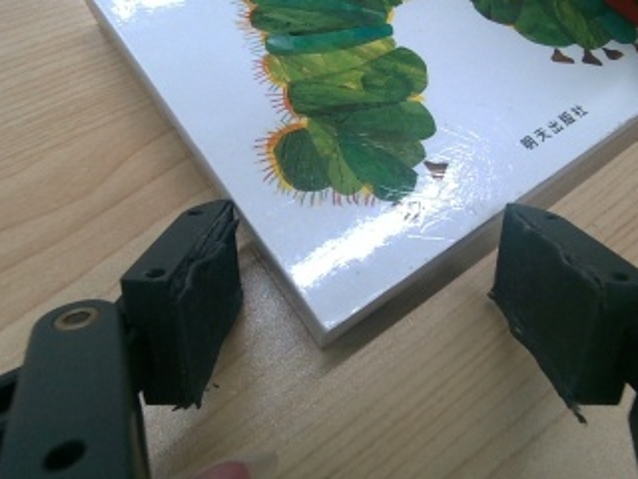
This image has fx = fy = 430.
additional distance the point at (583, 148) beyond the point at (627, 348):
51 mm.
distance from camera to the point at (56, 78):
133 mm.
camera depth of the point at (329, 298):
87 mm.
